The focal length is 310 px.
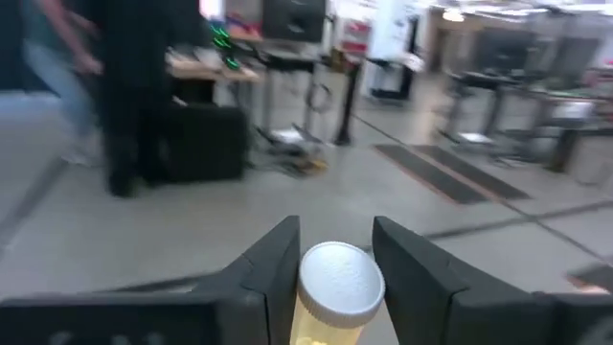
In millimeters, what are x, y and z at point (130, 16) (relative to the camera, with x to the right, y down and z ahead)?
(-1053, -935, 1811)

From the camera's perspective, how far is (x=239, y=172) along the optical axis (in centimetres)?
257.3

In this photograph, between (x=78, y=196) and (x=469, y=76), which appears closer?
(x=78, y=196)

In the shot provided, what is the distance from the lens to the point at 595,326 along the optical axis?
3.6 centimetres

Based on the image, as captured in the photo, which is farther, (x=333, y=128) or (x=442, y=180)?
(x=333, y=128)

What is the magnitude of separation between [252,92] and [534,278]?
2.464m

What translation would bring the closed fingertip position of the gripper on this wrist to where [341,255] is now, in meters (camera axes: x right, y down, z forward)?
(0.000, 0.006, -0.011)

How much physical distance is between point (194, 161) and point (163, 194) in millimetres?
331

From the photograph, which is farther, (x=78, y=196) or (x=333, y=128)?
(x=333, y=128)

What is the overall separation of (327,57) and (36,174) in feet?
8.409

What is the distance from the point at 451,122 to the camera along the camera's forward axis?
13.936 feet

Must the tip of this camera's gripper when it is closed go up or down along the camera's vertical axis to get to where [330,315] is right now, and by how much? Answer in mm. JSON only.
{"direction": "down", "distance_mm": 19}

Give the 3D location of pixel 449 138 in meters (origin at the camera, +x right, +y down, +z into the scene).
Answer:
(1.863, -0.490, 4.102)

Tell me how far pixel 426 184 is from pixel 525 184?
115.2cm

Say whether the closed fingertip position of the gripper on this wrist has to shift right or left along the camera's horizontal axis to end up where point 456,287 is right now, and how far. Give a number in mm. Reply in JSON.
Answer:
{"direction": "right", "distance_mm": 18}

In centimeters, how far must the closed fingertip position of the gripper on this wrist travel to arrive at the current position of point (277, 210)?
218.5

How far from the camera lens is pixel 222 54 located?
267.2 centimetres

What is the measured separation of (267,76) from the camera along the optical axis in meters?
3.043

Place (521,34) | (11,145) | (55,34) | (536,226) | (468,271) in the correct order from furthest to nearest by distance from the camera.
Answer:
(521,34)
(11,145)
(536,226)
(55,34)
(468,271)

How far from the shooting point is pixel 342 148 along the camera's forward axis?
3571 mm

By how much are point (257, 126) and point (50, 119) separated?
2.217 m

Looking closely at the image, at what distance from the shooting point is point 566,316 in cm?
3.5

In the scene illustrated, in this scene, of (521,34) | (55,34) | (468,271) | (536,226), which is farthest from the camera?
(521,34)

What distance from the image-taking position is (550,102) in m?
3.574

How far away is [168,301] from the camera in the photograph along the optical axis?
1.38 inches

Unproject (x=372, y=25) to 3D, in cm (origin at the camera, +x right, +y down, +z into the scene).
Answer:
(105.2, -251.0, 517.0)

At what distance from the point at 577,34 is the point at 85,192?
574.2 centimetres
